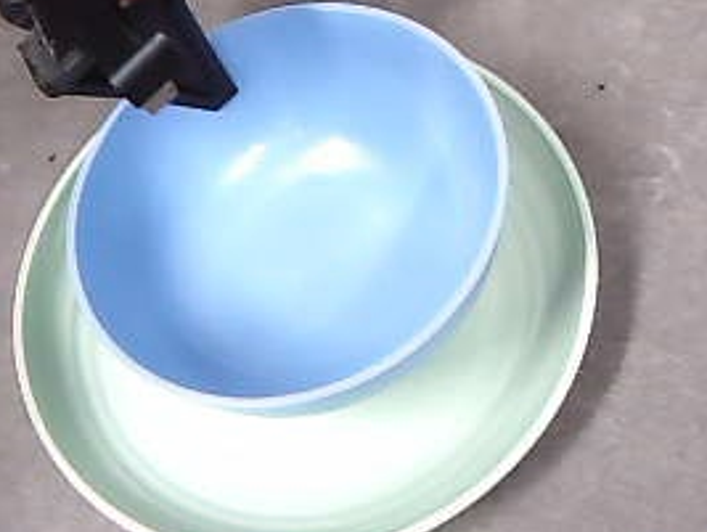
Prompt: Can you tell how far the spot at pixel (x=499, y=136) is from the camera (inches)? Answer in a sentence.
Response: The spot at pixel (x=499, y=136) sits about 14.3 in away.

Prompt: Depth estimate for the spot at pixel (x=276, y=215), please. Use inches. Tell me briefly.
Response: Roughly 16.7 in.

Prompt: Depth estimate for the spot at pixel (x=573, y=411), please. Use inches. Answer in a sentence.
Response: Its depth is about 15.5 in.

Prompt: Distance between the spot at pixel (x=626, y=213) and the spot at pixel (x=573, y=411) please
Use inches. Answer in a sentence.
Response: It comes to 2.9 in.

Prompt: Depth reading at the spot at pixel (x=3, y=337) (inches)? Answer in a sentence.
Response: The depth is 17.4 in.

Prompt: What's the depth of the spot at pixel (x=33, y=464) in this frame (inches)? Answer in a sentence.
Response: That's 16.4 in.

Prompt: camera to the spot at pixel (x=59, y=332) distance pls
Use inches. Answer in a sentence.
Response: It's roughly 16.5 in from the lens.

Prompt: depth of the spot at pixel (x=626, y=213)
Use inches. Answer in a sentence.
Response: Its depth is about 16.5 in.

